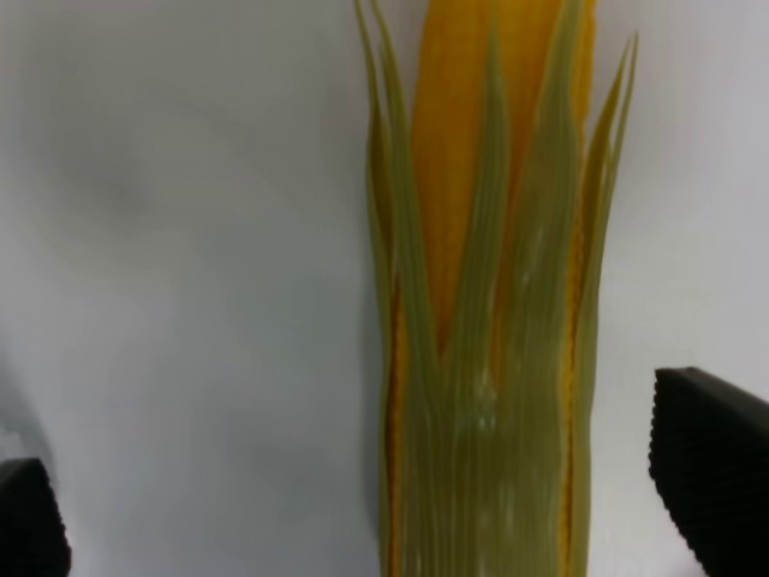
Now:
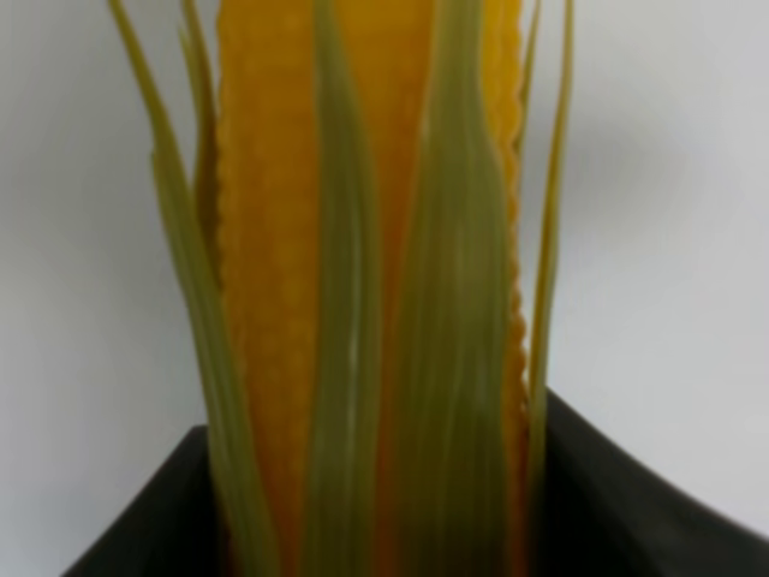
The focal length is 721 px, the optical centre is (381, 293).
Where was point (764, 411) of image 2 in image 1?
out of view
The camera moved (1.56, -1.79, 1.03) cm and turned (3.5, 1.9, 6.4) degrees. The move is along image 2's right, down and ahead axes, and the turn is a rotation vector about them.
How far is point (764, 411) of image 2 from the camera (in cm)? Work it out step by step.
In image 1: out of view, so can't triangulate
Estimated depth ≈ 16.6 cm
